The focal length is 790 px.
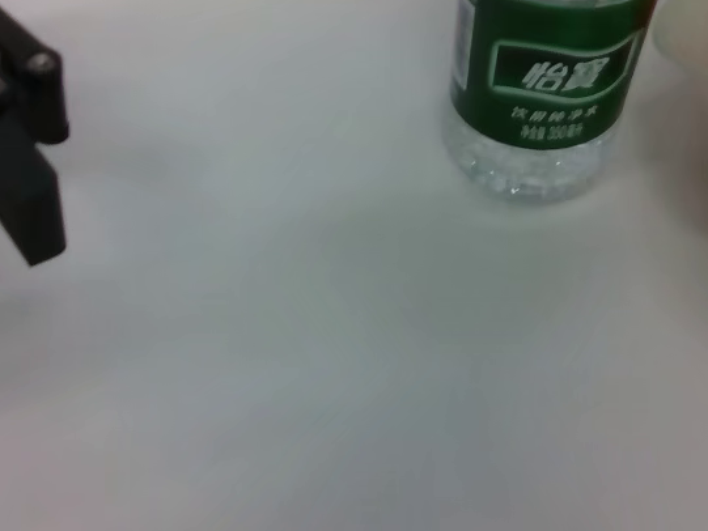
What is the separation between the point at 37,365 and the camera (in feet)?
0.806

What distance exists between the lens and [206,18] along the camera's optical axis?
0.347 metres

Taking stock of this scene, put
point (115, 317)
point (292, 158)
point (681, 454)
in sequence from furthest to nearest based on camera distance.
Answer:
1. point (292, 158)
2. point (115, 317)
3. point (681, 454)

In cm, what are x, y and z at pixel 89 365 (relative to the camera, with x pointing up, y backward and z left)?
(-3.1, -24.5, 8.1)

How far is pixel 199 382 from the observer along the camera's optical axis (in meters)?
0.240

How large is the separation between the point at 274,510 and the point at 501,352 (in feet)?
0.271

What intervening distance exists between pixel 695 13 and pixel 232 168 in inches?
6.59

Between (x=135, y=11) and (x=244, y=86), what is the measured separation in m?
0.072

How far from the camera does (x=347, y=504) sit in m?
0.216

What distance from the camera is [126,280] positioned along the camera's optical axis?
10.40 inches

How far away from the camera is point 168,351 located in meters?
0.247

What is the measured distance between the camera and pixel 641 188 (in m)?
0.281

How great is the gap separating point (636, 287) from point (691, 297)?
0.017 metres

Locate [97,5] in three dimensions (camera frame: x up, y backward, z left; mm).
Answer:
(115, -355, 113)

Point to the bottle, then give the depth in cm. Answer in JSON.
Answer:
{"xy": [545, 79], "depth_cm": 23.3}

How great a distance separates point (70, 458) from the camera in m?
0.227

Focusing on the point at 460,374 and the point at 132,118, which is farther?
the point at 132,118

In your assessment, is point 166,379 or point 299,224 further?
point 299,224
